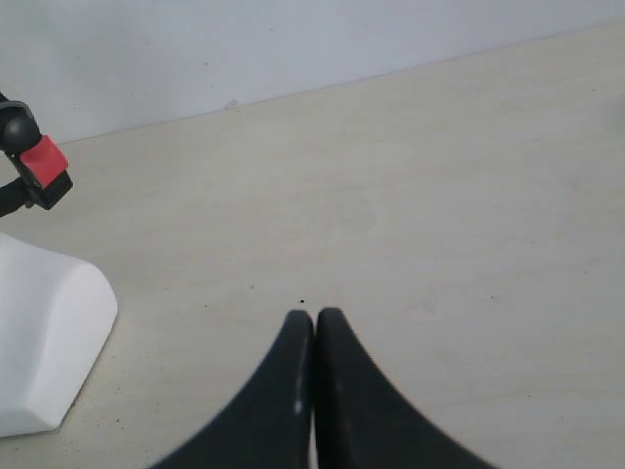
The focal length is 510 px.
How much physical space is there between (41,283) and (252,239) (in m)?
0.169

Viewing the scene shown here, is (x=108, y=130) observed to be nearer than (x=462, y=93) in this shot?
No

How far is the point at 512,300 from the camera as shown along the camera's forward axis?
13.05 inches

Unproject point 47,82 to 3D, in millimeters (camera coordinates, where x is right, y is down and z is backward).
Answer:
(-372, -213, -713)

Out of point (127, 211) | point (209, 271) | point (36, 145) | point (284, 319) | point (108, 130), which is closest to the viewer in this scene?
point (36, 145)

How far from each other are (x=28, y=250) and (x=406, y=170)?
0.323 meters

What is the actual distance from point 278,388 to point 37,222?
59.7 cm

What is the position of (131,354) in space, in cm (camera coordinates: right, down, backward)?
(-13.5, 8.9, -38.6)

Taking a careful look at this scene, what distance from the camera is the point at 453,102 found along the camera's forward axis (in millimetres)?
560

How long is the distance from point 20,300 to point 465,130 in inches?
16.27

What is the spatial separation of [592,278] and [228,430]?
321 mm

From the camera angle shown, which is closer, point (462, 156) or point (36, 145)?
point (36, 145)

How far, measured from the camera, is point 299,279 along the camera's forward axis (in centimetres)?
40.1

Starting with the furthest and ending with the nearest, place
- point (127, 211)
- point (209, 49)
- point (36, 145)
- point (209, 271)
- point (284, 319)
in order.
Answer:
1. point (209, 49)
2. point (127, 211)
3. point (209, 271)
4. point (284, 319)
5. point (36, 145)

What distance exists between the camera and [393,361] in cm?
32.0

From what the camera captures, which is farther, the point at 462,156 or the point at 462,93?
the point at 462,93

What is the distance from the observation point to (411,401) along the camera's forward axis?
296 mm

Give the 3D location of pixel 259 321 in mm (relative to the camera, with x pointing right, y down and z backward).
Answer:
(-39, 64, -377)

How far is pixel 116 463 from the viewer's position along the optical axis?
31.7cm

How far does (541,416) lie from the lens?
0.271 m

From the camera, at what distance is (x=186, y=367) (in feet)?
1.186

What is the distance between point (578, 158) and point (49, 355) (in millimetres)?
430

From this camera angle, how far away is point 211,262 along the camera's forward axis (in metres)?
0.448
